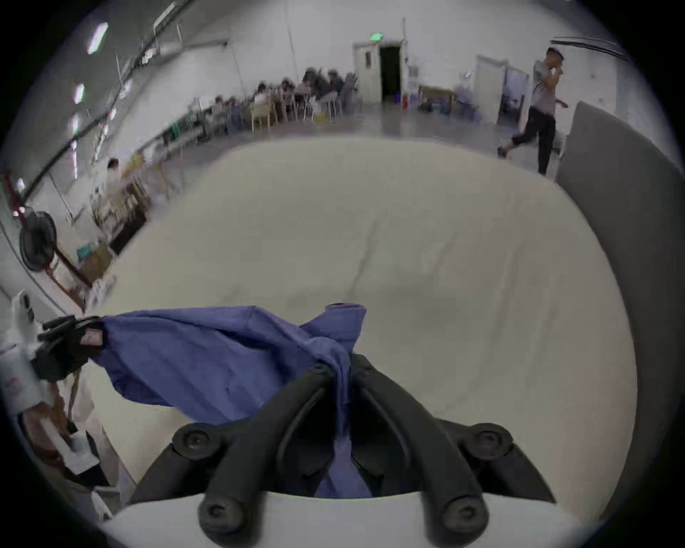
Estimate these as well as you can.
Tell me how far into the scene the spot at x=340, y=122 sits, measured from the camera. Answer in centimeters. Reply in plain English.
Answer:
Looks like 335 centimeters.
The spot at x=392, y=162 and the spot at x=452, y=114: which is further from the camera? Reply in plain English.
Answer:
The spot at x=452, y=114 lies farther out.
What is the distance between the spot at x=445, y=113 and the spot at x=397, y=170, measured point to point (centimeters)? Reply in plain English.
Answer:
It comes to 583 centimeters.
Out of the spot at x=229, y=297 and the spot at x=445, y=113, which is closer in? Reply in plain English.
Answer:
The spot at x=229, y=297 sits closer.
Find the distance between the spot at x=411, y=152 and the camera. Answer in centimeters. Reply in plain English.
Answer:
70 centimeters or so.
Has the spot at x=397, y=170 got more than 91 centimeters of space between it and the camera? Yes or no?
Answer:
No
